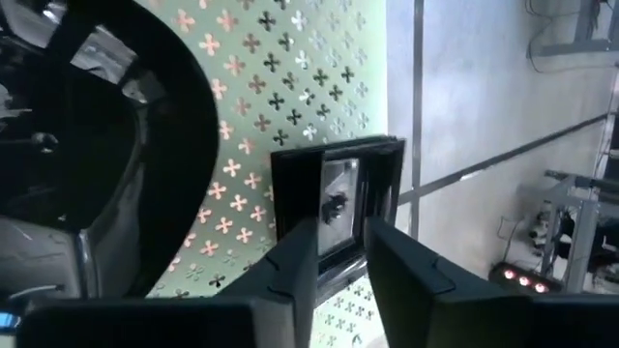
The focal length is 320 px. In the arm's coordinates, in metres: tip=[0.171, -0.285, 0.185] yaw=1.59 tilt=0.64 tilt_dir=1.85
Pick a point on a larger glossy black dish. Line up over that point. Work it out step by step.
Larger glossy black dish: pixel (97, 145)
Spot straight below the gripper: (300, 207)
Gap right in the image ~ -0.067 m
Gap up in the image ~ 0.030 m
Image right, in the arm's axes = (cos(yaw), sin(yaw)) = (cos(1.59), sin(1.59)) = (-0.019, 1.000)
Image up, in the arm's axes = (-sin(yaw), cos(yaw)) = (-1.000, -0.019)
Move = gap right * image right + gap up * image up = -0.067 * (-0.019, 1.000) + 0.030 * (-1.000, -0.019) = (-0.029, -0.068) m
New position = tip + move = (0.171, -0.285) + (-0.029, -0.068) = (0.142, -0.353) m
Distance to move = sqrt((-0.029)**2 + (-0.068)**2) = 0.074 m
Already lined up (within 0.02 m)? 0.074 >= 0.02, so no
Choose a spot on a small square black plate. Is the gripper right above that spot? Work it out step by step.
Small square black plate: pixel (338, 197)
Spot straight below the gripper: (300, 207)
Gap right in the image ~ 0.017 m
Gap up in the image ~ 0.003 m
Image right, in the arm's axes = (cos(yaw), sin(yaw)) = (cos(1.59), sin(1.59)) = (-0.019, 1.000)
Image up, in the arm's axes = (-sin(yaw), cos(yaw)) = (-1.000, -0.019)
Move = gap right * image right + gap up * image up = 0.017 * (-0.019, 1.000) + 0.003 * (-1.000, -0.019) = (-0.003, 0.017) m
New position = tip + move = (0.171, -0.285) + (-0.003, 0.017) = (0.168, -0.268) m
Distance to move = sqrt((-0.003)**2 + 0.017**2) = 0.017 m
Lined up (within 0.02 m)? 0.017 < 0.02, so yes
